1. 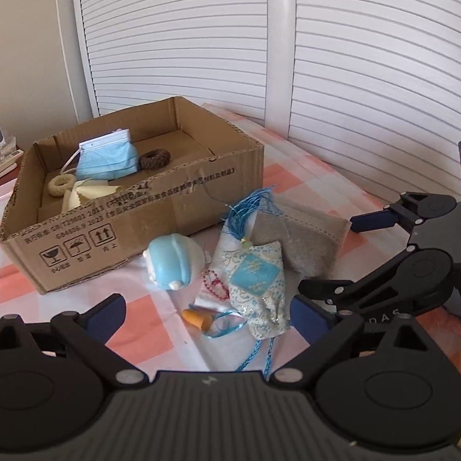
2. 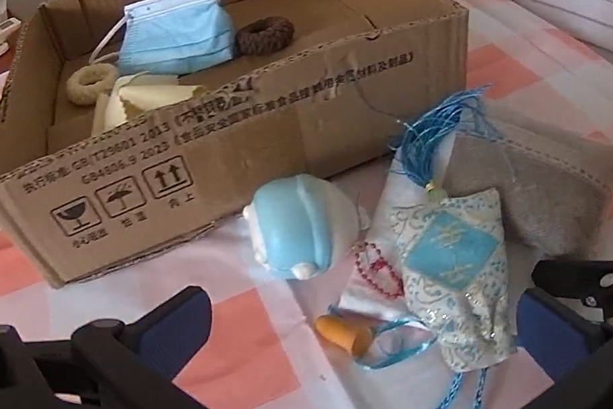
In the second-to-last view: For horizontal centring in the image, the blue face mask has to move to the right.
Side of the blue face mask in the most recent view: left.
